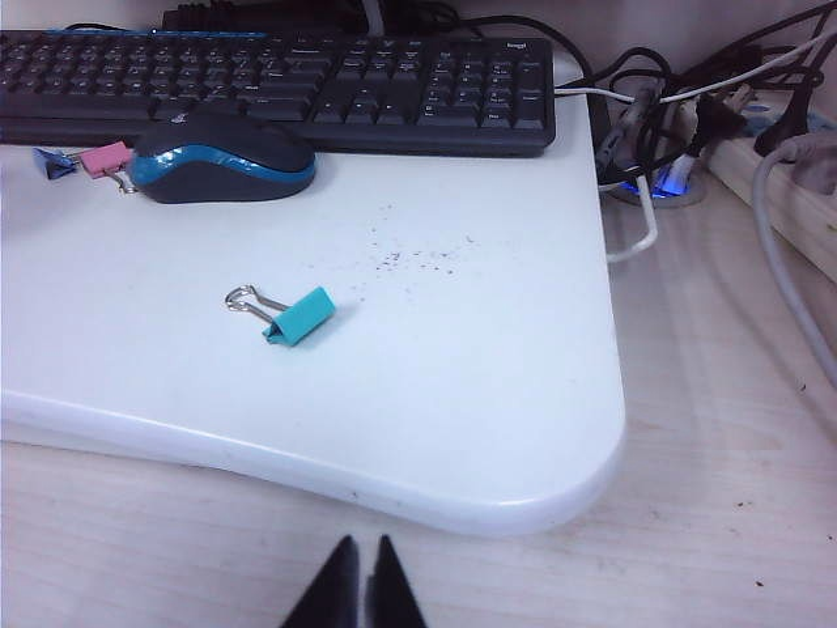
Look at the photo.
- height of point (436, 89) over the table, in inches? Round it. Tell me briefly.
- Its height is 1 inch.
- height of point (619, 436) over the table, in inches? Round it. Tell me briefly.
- It's 0 inches up.
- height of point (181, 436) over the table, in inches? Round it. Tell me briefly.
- It's 0 inches up.
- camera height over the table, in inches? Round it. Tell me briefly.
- It's 6 inches up.
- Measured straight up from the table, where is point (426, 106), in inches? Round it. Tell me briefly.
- Its height is 1 inch.
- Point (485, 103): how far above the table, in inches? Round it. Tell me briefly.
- It's 1 inch up.
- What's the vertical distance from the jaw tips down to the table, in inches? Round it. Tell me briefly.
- The tips are 3 inches up.
